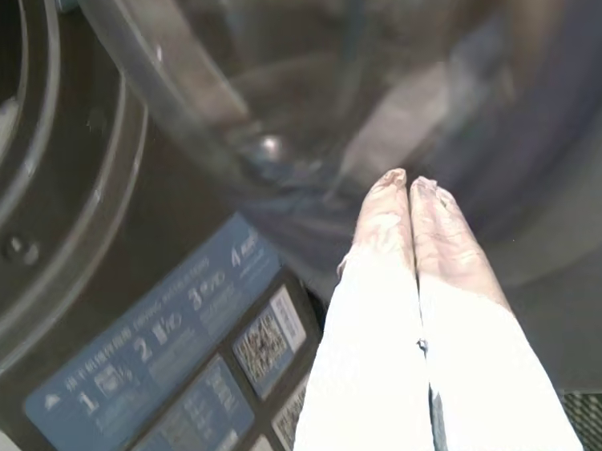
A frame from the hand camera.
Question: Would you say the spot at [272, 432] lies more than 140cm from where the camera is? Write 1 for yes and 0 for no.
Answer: 0

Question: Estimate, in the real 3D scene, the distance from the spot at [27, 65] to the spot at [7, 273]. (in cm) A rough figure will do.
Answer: 16cm

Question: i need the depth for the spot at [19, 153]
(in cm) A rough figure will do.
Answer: 42cm

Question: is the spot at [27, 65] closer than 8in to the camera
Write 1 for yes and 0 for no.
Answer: 0

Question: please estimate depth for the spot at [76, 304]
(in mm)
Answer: 434mm

